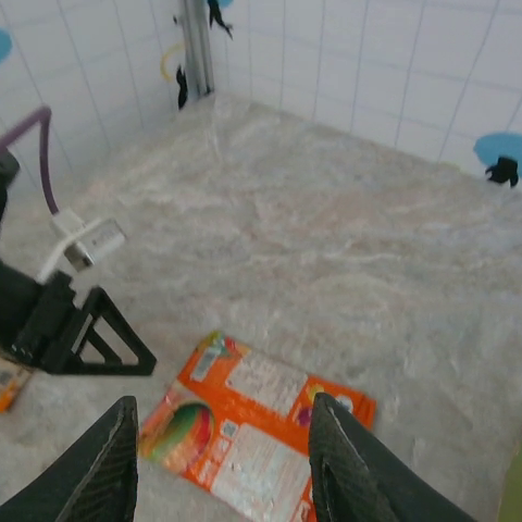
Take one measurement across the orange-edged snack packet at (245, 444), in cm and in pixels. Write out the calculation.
Real span ≈ 12.2 cm
Endpoints: (216, 496), (291, 366)
Apparent span = √((291 - 216)² + (496 - 366)²) = 150 px
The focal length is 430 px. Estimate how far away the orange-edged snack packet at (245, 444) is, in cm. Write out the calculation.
Distance from the camera = focal length × real span / apparent span = 430 × 12.2 / 150 = 35.0 cm
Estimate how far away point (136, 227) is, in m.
0.575
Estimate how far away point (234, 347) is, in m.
0.404
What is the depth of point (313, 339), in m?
0.423
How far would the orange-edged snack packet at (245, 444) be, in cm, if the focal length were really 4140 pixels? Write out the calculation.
Distance from the camera = focal length × real span / apparent span = 4140 × 12.2 / 150 = 336.7 cm
